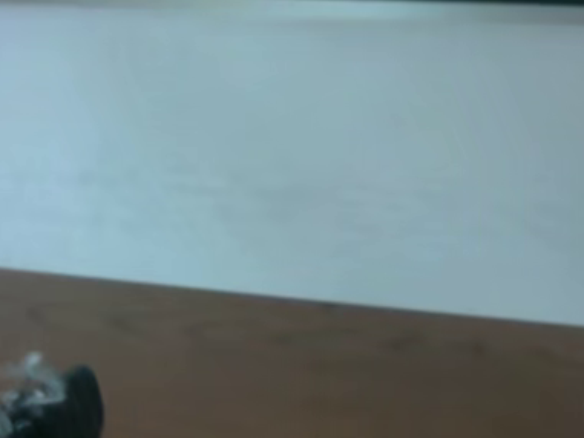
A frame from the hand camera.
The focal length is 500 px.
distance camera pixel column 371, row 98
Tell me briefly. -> 22.8 inches.
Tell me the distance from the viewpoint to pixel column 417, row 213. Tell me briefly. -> Estimated at 23.6 inches.
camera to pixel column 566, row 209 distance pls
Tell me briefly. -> 22.2 inches.
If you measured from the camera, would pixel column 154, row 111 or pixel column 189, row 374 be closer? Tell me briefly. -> Closer: pixel column 189, row 374
